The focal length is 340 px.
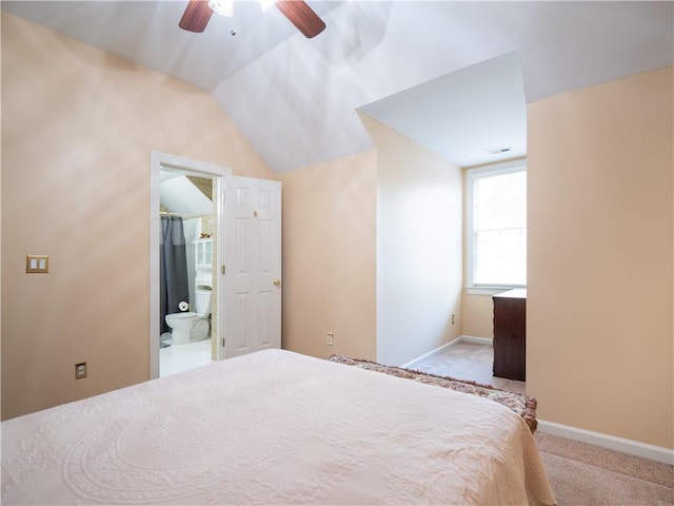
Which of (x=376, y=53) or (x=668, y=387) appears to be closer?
(x=668, y=387)

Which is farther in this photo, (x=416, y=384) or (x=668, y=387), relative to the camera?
(x=668, y=387)

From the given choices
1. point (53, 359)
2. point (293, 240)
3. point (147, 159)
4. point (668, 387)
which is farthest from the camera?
point (293, 240)

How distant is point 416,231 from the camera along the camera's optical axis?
12.9ft

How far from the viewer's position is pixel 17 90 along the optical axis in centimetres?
232

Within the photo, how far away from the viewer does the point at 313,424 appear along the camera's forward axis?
109 cm

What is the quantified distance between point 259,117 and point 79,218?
1904 mm

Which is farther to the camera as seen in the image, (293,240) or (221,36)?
(293,240)

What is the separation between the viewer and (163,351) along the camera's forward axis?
4402 mm

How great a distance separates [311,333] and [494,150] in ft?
10.4

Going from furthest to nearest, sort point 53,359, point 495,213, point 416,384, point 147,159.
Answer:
1. point 495,213
2. point 147,159
3. point 53,359
4. point 416,384

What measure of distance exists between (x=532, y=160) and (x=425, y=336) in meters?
2.37

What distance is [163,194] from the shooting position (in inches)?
224

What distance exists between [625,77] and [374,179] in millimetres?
1911

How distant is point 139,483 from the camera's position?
82 centimetres

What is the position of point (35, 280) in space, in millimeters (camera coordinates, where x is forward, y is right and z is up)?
(2383, -2141, -198)

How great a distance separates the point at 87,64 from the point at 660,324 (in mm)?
4377

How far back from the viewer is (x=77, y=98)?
2596 millimetres

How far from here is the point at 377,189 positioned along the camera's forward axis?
10.9 feet

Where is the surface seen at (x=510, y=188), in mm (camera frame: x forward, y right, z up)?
(4590, 2368, 885)

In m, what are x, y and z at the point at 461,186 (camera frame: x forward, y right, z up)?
(4.98, 1.85, 0.99)

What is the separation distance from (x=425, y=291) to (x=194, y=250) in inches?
153

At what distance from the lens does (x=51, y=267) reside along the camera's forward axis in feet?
8.04
